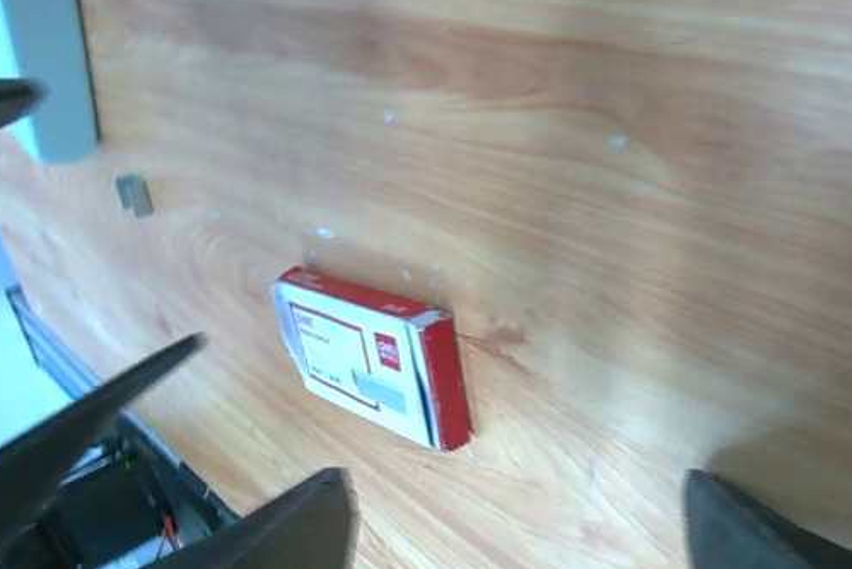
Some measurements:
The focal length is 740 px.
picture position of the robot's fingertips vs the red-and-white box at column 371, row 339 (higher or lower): lower
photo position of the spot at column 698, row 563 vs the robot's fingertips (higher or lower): lower
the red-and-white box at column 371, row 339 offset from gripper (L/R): 0.037 metres to the left
